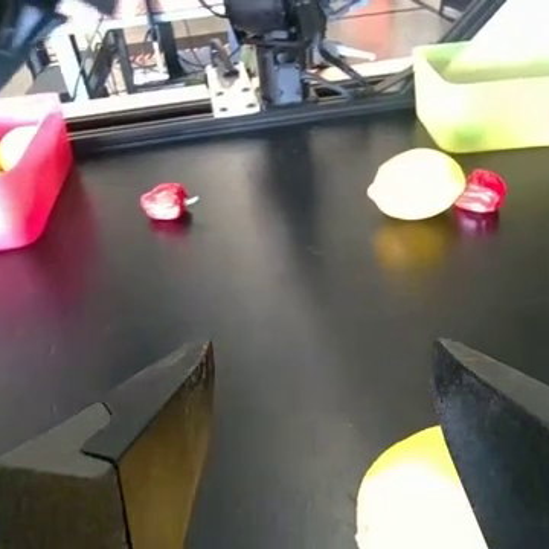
Operator: Which direction, left or right, do you sweep the yellow lemon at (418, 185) to get it closer to the gripper, as the camera sees it?
Robot: left
Operator: Gripper shoves the yellow lemon sideways, camera view: which way does it go, left or right?
Robot: right
